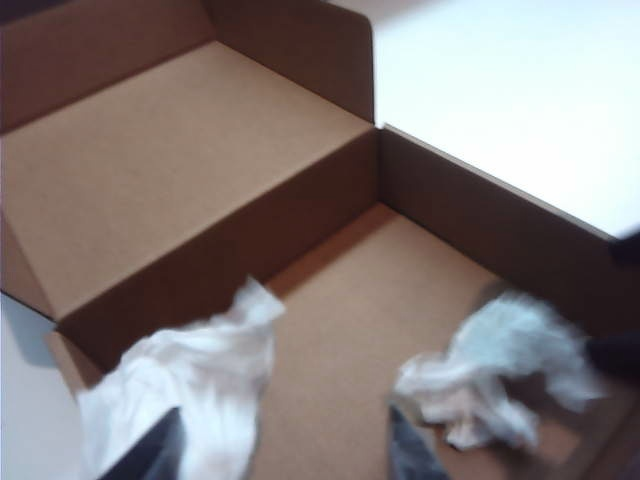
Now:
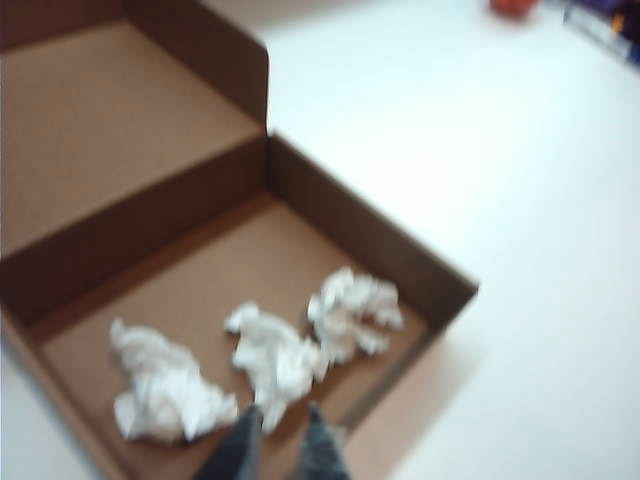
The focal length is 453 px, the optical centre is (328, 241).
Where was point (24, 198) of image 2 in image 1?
[110, 234]
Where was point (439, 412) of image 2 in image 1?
out of view
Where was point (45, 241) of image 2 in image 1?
[131, 281]
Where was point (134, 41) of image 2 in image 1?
[224, 59]
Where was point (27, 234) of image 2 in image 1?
[111, 275]
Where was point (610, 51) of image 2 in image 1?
out of view
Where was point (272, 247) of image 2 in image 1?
[395, 270]
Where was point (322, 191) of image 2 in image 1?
[454, 193]
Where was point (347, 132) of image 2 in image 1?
[470, 125]
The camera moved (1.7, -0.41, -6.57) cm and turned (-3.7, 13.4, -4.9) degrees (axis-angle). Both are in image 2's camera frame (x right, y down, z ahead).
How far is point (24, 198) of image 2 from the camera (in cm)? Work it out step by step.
In image 1: (110, 234)
Lens distortion: small
With the camera's turn undone = (110, 234) rotated by (3.7, -13.4, 4.9) degrees = (-38, 174)
Parallax in x = -38 - 24 = -62 px
Pixels from centre = -38 - 328 = -366 px
Depth = (focal length × move right - pixels from centre × move ahead) / parallax = (453 × 1.7 - (-366) × (-6.57)) / (-62) = (770.1 - 2404.62) / (-62) = -1634.52 / (-62) = 26.4 cm
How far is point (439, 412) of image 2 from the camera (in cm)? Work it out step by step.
In image 1: out of view, so can't triangulate
Depth ≈ 28.2 cm
